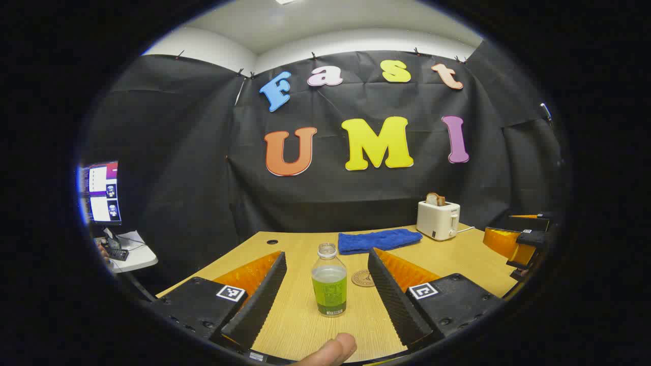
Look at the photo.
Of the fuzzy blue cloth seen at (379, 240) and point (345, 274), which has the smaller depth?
Point (345, 274)
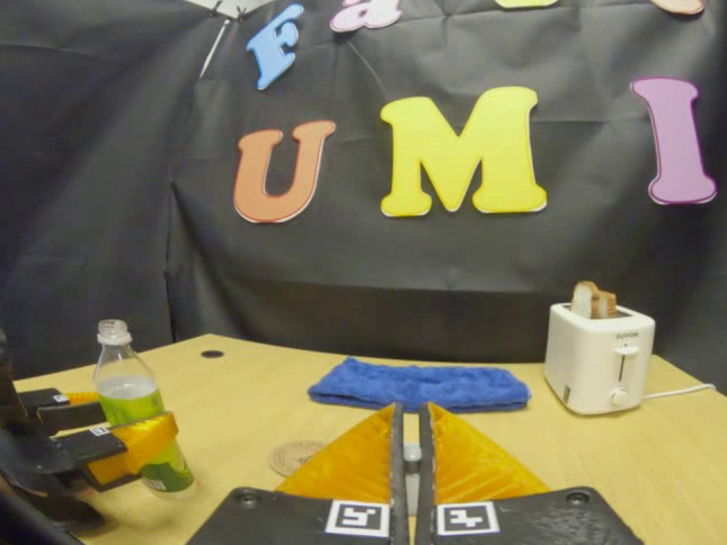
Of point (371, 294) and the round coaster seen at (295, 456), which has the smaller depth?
The round coaster seen at (295, 456)
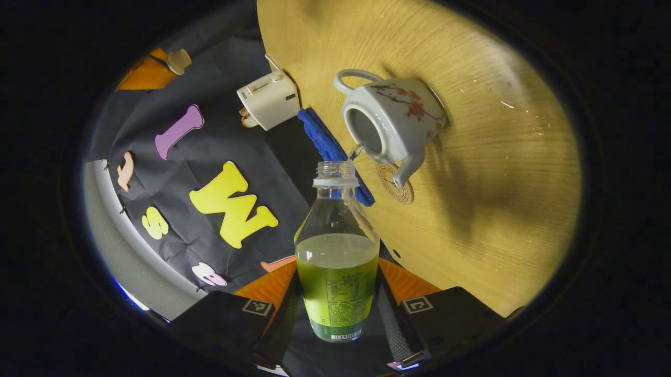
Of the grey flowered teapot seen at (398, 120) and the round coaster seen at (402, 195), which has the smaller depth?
The grey flowered teapot
